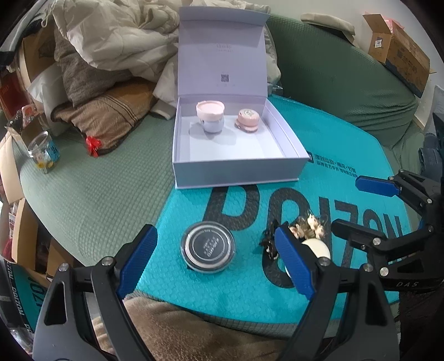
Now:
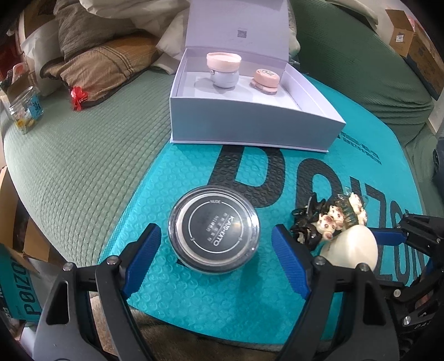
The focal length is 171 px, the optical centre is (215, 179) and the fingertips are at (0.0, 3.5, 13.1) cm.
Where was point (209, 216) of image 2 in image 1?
[204, 239]
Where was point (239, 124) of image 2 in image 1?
[222, 174]
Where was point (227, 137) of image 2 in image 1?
[216, 182]
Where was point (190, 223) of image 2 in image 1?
[193, 244]
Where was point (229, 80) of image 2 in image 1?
[216, 127]
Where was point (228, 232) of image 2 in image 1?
[216, 248]
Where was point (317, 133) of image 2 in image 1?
[285, 169]
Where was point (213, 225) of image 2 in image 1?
[206, 244]
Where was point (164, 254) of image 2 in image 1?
[179, 264]
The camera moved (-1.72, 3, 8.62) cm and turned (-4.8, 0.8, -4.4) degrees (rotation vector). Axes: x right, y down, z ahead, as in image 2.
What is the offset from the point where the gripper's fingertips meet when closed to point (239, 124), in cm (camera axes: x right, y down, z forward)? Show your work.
In image 1: (222, 174)
Lens distortion: too large to triangulate
Estimated depth ≈ 17.8 cm
Right of the camera ≈ 2.7 cm
Down from the camera ≈ -6.0 cm
Offset = (right, down, depth) - fingertips = (2.7, -6.0, 17.8) - (0.0, 3.5, 13.1) = (2.7, -9.5, 4.7) cm
If I closed now, would that point be between the fingertips? no
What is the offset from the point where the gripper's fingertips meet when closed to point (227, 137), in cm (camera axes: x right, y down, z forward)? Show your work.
In image 1: (216, 182)
Lens distortion: small
Corrected for the turn = (216, 182) rotated by (4.8, -0.8, 4.4) degrees = (214, 168)
Parallax in y = 168 - 137 = 31 px
Pixels from centre = 168 - 179 = -11 px
Depth = (focal length × move down - pixels from centre × move ahead) / parallax = (171 × 3 - (-11) × 8.62) / 31 = (513 - (-94.82)) / 31 = 607.82 / 31 = 19.6 cm
Right of the camera ≈ 1.5 cm
Down from the camera ≈ -4.9 cm
Offset = (right, down, depth) - fingertips = (1.5, -4.9, 19.6) - (0.0, 3.5, 13.1) = (1.5, -8.4, 6.5) cm
If I closed now, would that point be between the fingertips? no
